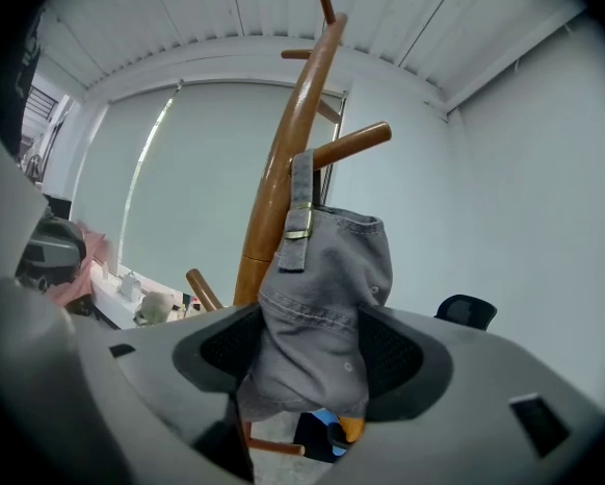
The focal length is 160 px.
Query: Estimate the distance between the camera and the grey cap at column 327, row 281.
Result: 8.7 cm.
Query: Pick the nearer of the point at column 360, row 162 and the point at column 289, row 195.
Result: The point at column 289, row 195.
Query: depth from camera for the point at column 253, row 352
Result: 8.8 cm.
